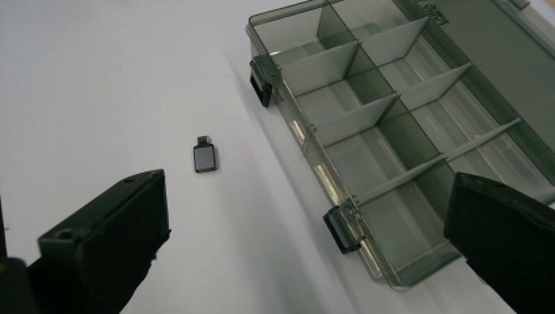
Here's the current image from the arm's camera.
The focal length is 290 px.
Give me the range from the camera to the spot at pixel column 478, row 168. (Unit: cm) 21.1
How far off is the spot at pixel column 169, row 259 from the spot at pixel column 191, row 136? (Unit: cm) 8.7
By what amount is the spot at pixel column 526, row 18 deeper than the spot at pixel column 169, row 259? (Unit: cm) 9.4
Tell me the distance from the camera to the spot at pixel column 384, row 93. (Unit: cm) 19.5
